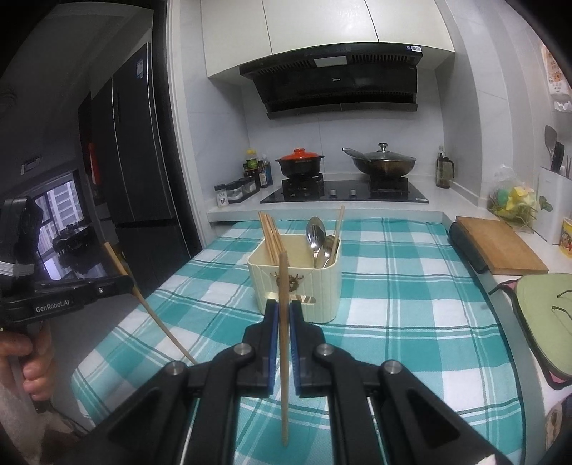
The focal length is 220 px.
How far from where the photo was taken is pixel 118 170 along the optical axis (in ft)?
3.407

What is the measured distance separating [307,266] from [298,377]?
1.339 feet

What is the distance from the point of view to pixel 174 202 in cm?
95.5

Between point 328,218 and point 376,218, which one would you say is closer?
point 376,218

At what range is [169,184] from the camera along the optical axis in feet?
2.992

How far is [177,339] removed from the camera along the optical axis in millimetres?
381

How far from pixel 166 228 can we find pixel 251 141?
0.779 metres

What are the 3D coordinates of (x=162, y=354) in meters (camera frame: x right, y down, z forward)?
(-0.232, 0.208, 0.345)

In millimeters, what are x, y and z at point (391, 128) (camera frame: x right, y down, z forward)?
(632, -680, 1015)

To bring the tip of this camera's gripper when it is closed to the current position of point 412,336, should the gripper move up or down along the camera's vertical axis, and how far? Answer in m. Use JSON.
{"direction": "down", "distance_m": 0.118}

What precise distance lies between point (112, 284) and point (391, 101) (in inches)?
51.51

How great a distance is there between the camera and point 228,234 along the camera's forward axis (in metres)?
0.853

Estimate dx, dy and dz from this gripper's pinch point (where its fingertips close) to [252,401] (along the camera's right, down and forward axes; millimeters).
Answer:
(-44, 185, 128)

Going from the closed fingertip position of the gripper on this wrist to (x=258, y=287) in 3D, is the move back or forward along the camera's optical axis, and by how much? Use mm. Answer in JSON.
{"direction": "forward", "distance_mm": 264}

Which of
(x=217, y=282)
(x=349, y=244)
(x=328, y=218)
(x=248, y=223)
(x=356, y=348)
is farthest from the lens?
(x=248, y=223)

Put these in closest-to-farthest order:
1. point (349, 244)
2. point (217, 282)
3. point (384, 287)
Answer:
point (384, 287), point (217, 282), point (349, 244)

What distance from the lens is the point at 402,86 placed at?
2.510ft

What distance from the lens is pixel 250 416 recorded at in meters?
0.236

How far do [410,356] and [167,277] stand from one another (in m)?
1.377

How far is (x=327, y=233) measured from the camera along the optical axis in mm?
725

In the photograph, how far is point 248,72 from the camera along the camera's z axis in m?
0.807

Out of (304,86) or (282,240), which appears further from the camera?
(304,86)

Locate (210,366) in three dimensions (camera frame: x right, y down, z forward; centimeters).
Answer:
(-2.6, 4.2, 6.7)

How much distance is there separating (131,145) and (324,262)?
1201mm

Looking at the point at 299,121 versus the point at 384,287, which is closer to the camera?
the point at 384,287

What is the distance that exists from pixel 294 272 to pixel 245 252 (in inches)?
14.62

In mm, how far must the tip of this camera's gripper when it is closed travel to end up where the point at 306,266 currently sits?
350
